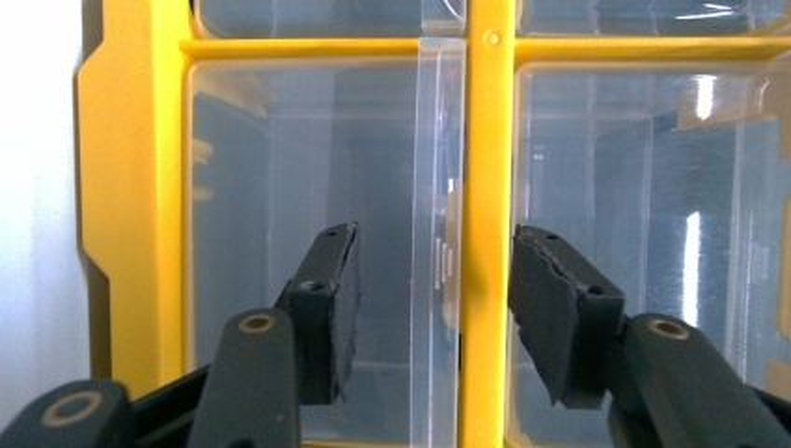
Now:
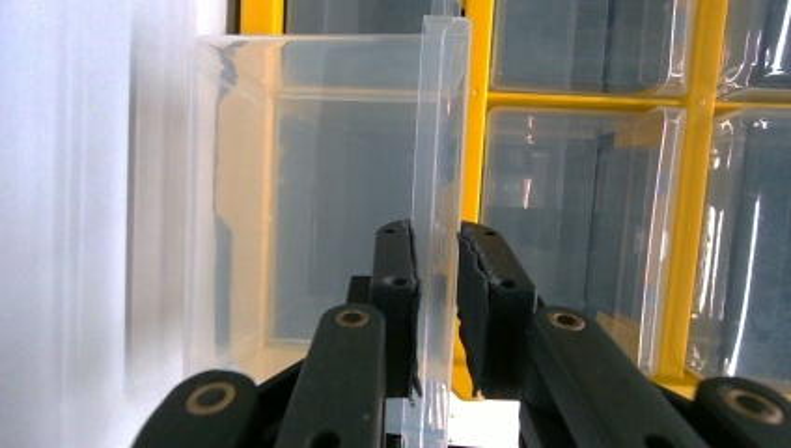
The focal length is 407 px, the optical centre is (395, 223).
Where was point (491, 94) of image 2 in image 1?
[521, 41]
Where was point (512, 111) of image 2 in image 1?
[553, 68]
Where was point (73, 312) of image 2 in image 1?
out of view
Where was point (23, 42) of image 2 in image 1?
out of view
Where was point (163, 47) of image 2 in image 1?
out of view
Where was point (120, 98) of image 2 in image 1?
out of view
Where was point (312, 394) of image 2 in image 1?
on the gripper
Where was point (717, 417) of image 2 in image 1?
on the gripper
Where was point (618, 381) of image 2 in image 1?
on the gripper
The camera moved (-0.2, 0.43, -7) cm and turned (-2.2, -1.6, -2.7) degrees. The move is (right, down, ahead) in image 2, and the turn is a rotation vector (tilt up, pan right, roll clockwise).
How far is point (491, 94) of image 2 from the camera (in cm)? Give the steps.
In image 1: (521, 41)
Lens distortion: small
Corrected for the turn = (521, 41) rotated by (2.2, 1.6, 2.7) degrees = (545, 27)
Disparity in y = 27 - 94 = -67 px
Pixels from centre = 27 - 223 = -196 px
Depth = (focal length × move down - pixels from centre × move ahead) / disparity = (407 × 0.43 - (-196) × (-7)) / (-67) = (175.01 - 1372) / (-67) = -1196.99 / (-67) = 17.9 cm
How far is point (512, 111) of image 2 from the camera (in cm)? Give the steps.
In image 1: (553, 68)
Lens distortion: small
Corrected for the turn = (553, 68) rotated by (2.2, 1.6, 2.7) degrees = (577, 56)
Disparity in x = 577 - 512 = 65 px
Pixels from centre = 577 - 395 = 182 px
Depth = (focal length × move right - pixels from centre × move ahead) / disparity = (407 × (-0.2) - 182 × (-7)) / 65 = (-81.4 - (-1274)) / 65 = 1192.6 / 65 = 18.3 cm
